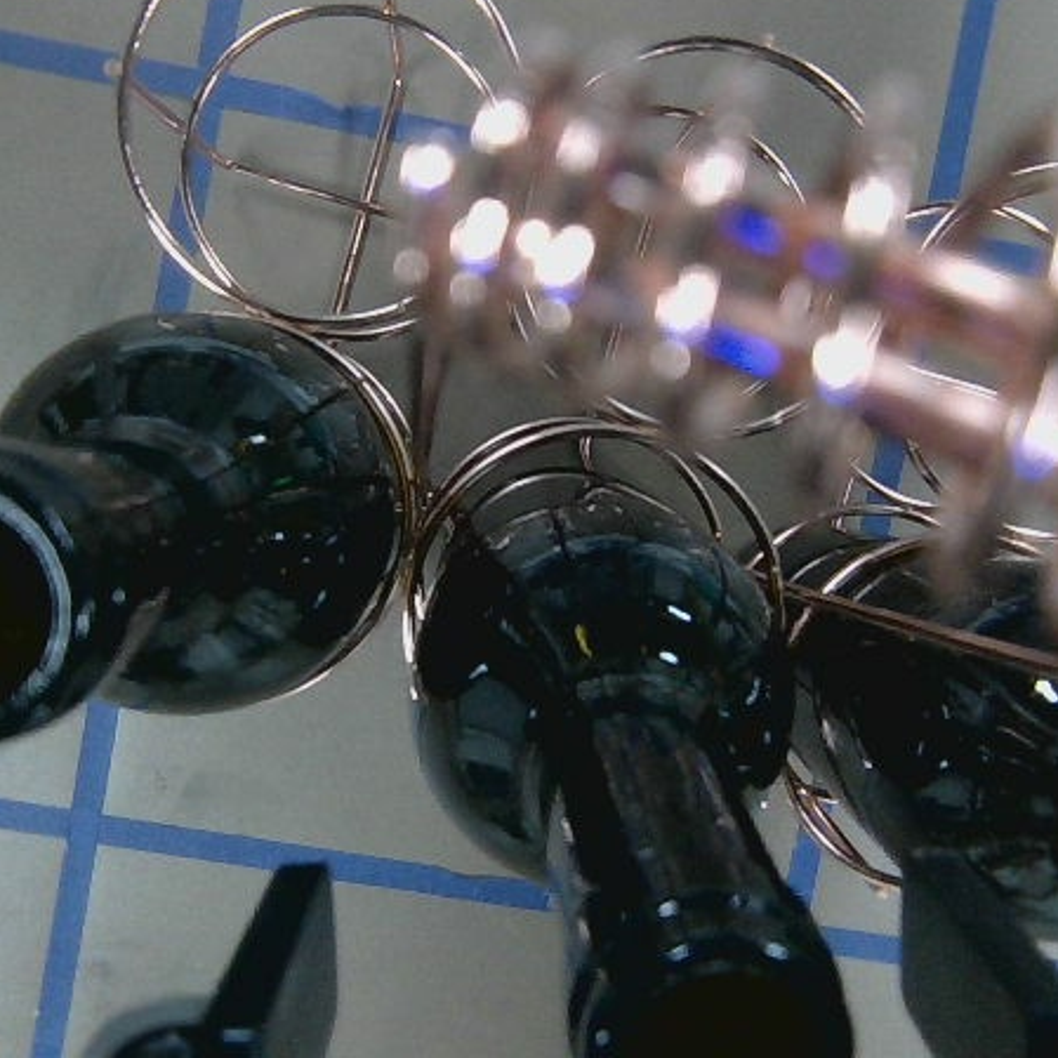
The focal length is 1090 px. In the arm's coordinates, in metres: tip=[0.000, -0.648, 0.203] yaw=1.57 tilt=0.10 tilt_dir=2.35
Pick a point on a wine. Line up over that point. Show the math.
Wine: at (585, 682)
Where the gripper would land: (528, 658)
Offset right in the image ~ -0.002 m
Offset up in the image ~ 0.029 m (measured in the arm's xy plane; from this camera angle, the point appears below the landing spot)
Image right, in the arm's axes = (cos(yaw), sin(yaw)) = (cos(1.57), sin(1.57)) = (0.001, 1.000)
Image up, in the arm's axes = (-sin(yaw), cos(yaw)) = (-1.000, 0.001)
Move = offset right * image right + offset up * image up = -0.002 * (0.001, 1.000) + 0.029 * (-1.000, 0.001) = (-0.029, -0.002) m
Target = tip + move = (0.000, -0.648) + (-0.029, -0.002) = (-0.029, -0.650) m
Distance to move = sqrt((-0.029)**2 + (-0.002)**2) = 0.029 m
Already lined up (within 0.02 m)? 0.029 >= 0.02, so no
